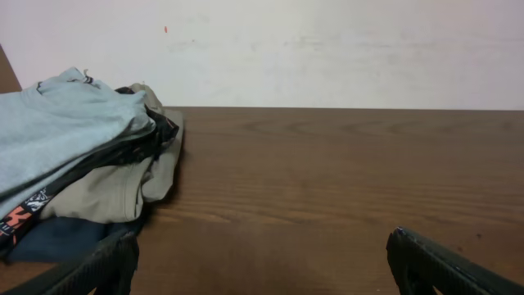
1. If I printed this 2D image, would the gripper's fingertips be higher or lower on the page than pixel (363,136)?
The gripper's fingertips are lower in the 2D image.
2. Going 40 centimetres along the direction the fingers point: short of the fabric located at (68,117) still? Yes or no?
no
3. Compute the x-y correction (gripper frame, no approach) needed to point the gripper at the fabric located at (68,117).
Shift 21.5 centimetres left and 2.5 centimetres down.
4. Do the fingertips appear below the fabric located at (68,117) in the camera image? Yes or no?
Yes.
